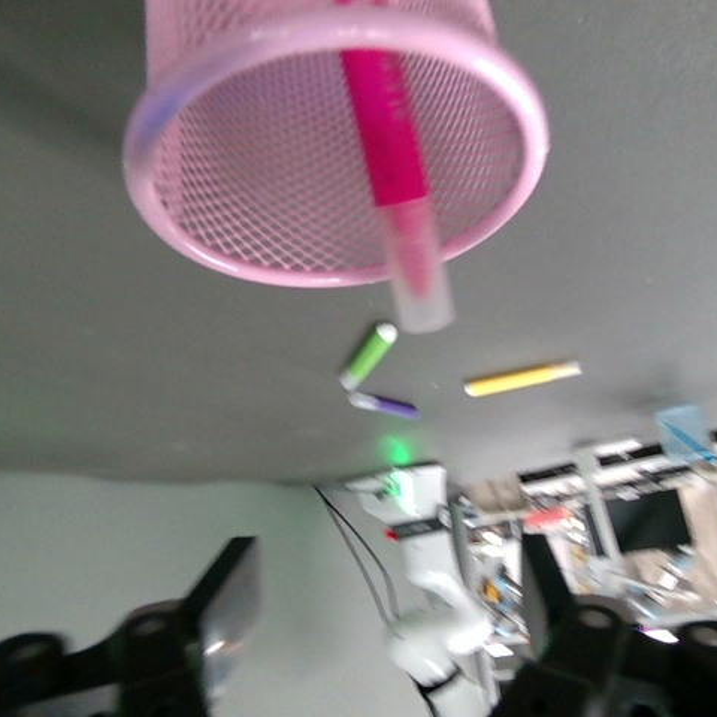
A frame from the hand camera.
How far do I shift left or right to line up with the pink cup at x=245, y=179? 4 centimetres left.
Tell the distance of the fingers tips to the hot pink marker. Roughly 11 centimetres.
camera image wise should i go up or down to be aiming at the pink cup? Up.
